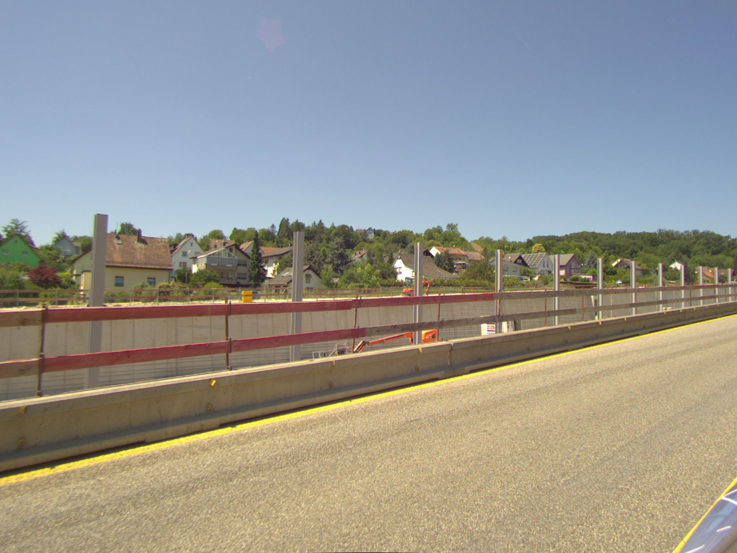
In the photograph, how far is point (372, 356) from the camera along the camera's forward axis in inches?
1608

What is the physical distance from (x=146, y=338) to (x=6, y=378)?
7399 millimetres

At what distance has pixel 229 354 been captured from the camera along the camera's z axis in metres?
33.3

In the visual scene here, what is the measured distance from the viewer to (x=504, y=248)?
19.5 metres

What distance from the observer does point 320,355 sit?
3826 centimetres

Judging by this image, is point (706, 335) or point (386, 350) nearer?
point (706, 335)

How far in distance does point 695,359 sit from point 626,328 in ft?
10.8

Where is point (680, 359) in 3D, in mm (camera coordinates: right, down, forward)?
(5556, 1414, 8171)

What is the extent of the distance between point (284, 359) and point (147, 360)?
10081 millimetres

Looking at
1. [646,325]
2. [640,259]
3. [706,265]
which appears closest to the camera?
[646,325]

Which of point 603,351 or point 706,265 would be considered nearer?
point 603,351

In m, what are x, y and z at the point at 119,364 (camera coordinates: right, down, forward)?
(-15.64, 5.28, 28.71)

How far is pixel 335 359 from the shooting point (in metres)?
38.3

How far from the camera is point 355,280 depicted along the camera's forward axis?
7168cm

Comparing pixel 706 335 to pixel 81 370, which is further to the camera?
pixel 81 370

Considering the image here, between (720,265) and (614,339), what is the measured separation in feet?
135

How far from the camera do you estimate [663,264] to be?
1277 inches

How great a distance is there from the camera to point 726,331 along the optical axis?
12233mm

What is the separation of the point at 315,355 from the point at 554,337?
30.4 m

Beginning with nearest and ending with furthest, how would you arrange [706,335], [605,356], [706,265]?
[605,356] < [706,335] < [706,265]

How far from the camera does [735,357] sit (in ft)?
27.0

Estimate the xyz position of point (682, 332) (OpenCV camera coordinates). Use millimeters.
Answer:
(8203, 1410, 11961)

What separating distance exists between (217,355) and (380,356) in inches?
578
